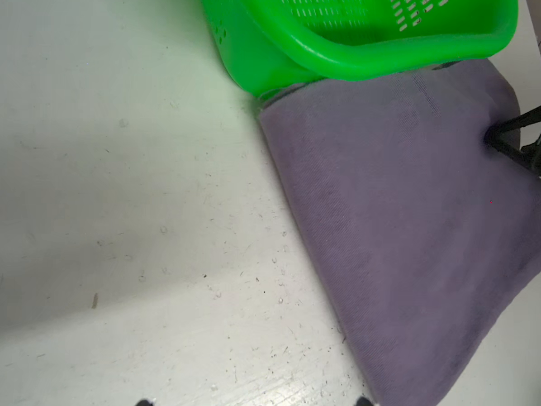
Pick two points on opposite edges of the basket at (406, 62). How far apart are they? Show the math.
Real size ≈ 22.6 cm
Edges: (213, 36), (512, 36)
Apparent size = 512 − 213 = 299 px
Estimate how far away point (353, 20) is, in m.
0.30
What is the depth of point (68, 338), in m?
0.17
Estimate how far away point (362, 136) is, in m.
0.25
